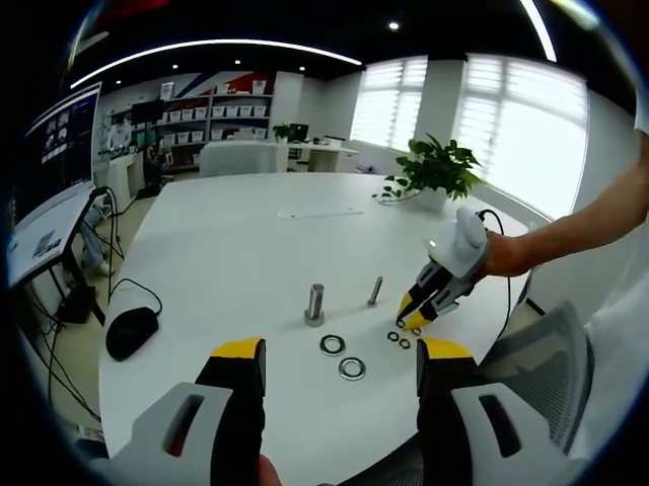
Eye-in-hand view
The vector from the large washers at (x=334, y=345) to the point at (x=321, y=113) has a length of 5.82 m.
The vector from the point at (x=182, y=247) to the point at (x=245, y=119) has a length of 4.79 m.
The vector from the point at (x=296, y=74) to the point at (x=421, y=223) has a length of 5.29 m.
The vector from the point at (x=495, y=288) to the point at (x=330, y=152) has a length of 3.18 m.
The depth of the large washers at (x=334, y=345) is 0.28 m.
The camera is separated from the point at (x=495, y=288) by 0.46 m.
